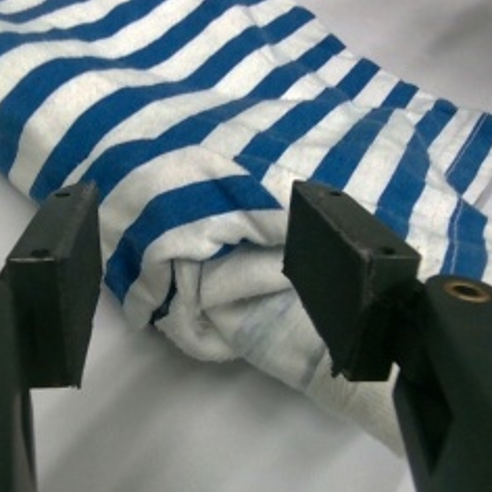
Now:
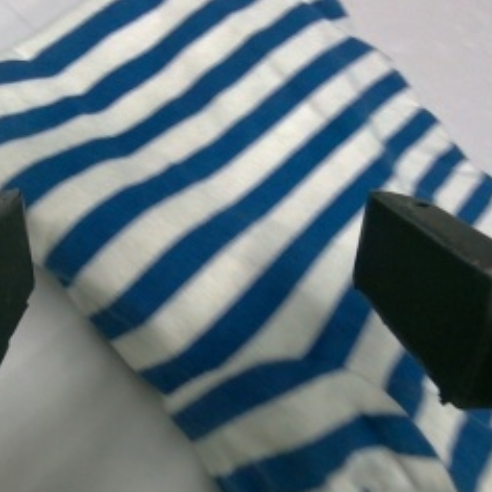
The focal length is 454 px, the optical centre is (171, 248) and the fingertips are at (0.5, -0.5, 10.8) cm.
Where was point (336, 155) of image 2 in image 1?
[211, 26]
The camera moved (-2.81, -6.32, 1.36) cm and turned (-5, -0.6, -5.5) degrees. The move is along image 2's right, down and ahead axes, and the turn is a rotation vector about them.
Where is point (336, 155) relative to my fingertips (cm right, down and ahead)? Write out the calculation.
Same point in image 1: (211, 26)
Lens distortion: small
Without the rotation = (211, 26) rotated by (5, 0.6, 5.5) degrees = (242, -20)
Shift in y = -20 − 155 = -175 px
Pixels from centre = -20 − 248 = -268 px
Depth = (focal length × move down − pixels from centre × move ahead) / shift = (454 × (-6.32) − (-268) × 1.36) / (-175) = (-2869.28 − (-364.48)) / (-175) = -2504.8 / (-175) = 14.3 cm
Right of the camera = (x − centre x) × depth / focal length = (336 − 171) × 14.3 / 454 = 5.2 cm
Down from the camera = (y − centre y) × depth / focal length = (155 − 248) × 14.3 / 454 = -2.9 cm
From the fingertips = (right, down, depth) − fingertips = (5.2, -2.9, 14.3) − (0.5, -0.5, 10.8) = (4.7, -2.4, 3.5) cm
Between the fingers? no
